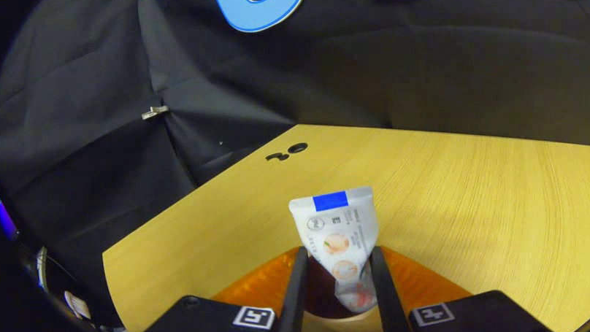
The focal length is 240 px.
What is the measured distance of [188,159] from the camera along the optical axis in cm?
92.1

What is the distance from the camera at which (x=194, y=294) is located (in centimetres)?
29.1

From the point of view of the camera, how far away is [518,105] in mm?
249

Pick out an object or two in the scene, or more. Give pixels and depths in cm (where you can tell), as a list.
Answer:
- toothpaste (341, 240): 13.4 cm
- cup (334, 309)

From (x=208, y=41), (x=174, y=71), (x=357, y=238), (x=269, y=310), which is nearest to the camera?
(x=269, y=310)

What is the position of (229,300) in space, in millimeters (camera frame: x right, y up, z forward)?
(-33, -70, 88)

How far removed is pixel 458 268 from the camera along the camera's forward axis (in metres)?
0.183

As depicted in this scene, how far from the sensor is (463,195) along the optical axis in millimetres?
268

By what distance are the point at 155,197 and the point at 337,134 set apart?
2.586ft

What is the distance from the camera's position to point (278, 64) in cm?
52.4

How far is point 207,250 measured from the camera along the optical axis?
14.95 inches

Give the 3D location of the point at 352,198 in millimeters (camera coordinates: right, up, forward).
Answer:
(32, -21, 131)

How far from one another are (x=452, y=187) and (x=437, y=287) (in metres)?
0.275

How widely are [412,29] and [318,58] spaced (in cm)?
21.3

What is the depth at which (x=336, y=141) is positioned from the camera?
0.571 meters

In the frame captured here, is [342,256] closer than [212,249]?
Yes

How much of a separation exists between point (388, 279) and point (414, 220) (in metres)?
0.206
